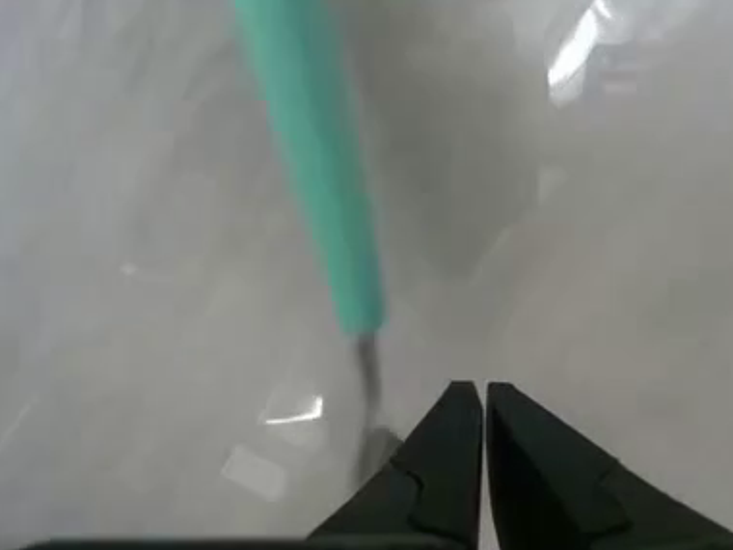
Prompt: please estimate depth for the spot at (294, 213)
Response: 4.9 inches.

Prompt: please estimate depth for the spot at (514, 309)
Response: 5.2 inches.

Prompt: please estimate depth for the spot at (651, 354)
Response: 5.3 inches.

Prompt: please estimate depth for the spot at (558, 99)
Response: 4.4 inches.

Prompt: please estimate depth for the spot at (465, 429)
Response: 3.2 inches.

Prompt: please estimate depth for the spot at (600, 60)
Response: 4.2 inches.

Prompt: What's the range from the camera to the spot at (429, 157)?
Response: 4.6 inches.

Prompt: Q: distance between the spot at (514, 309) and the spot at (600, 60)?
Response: 2.0 inches.

